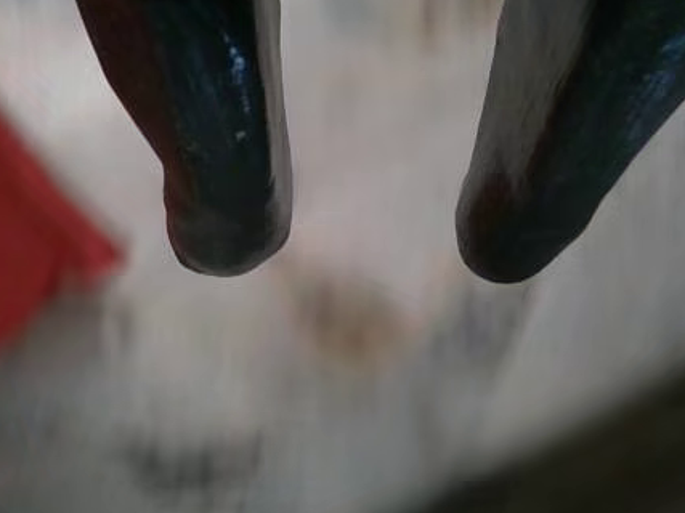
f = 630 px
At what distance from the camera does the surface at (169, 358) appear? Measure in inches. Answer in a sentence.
Its depth is about 30.5 inches.
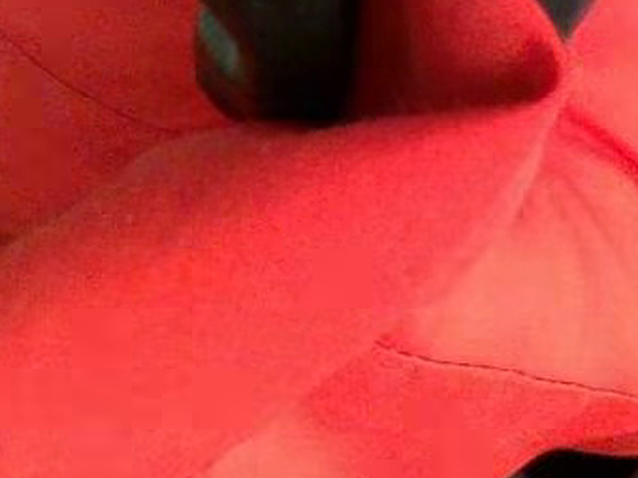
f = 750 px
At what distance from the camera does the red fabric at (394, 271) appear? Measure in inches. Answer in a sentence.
Its depth is about 2.4 inches.
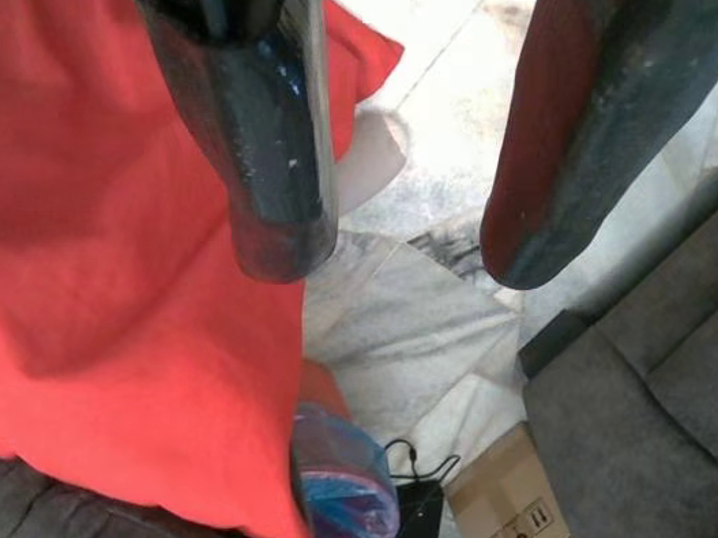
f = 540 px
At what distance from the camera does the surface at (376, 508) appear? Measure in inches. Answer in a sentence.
Its depth is about 28.9 inches.
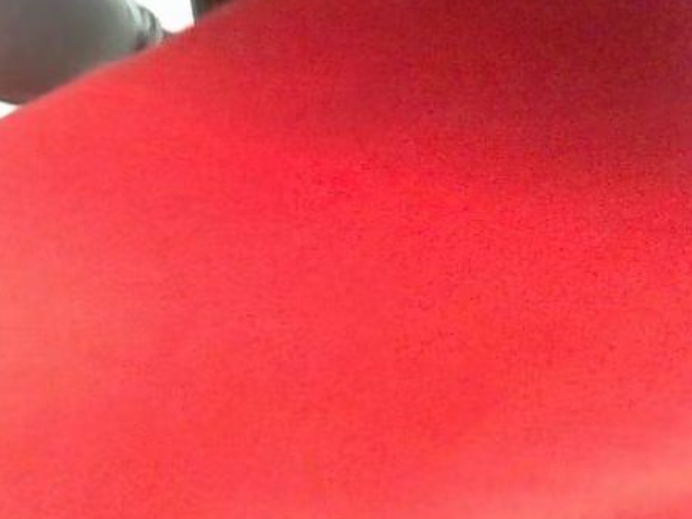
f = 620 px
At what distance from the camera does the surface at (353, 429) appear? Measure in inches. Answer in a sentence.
Its depth is about 2.8 inches.
